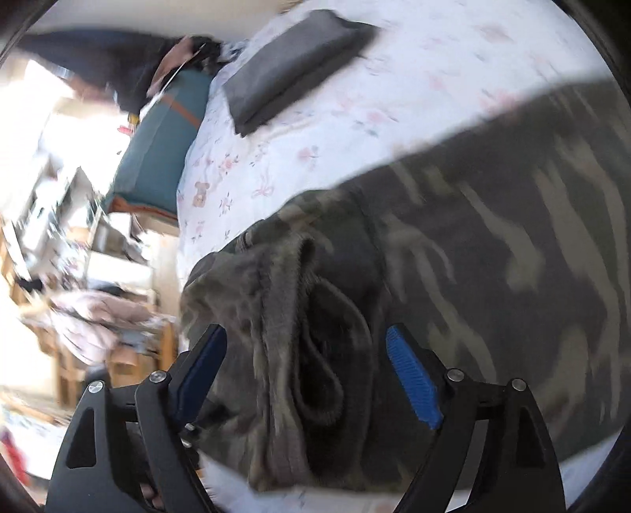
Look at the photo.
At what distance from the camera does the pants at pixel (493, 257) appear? It's 4.8 inches away.
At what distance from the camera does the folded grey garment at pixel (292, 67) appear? It's 11.0 inches away.
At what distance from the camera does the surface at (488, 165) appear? It's 5.1 inches away.
